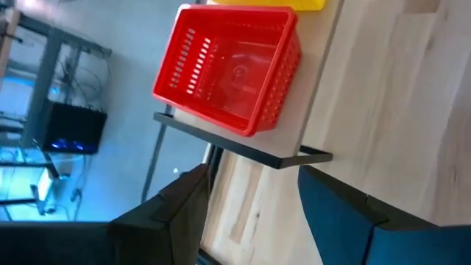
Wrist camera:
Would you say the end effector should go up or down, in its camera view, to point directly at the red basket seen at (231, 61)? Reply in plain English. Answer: Up, toward the red basket.
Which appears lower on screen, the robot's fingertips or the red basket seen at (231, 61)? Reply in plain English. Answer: In the camera image, the robot's fingertips appear lower than the red basket seen at (231, 61).
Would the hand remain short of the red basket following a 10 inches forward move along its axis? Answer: no
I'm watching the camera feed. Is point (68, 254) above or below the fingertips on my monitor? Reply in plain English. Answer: In the picture, point (68, 254) is below the fingertips.
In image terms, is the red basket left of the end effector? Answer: yes
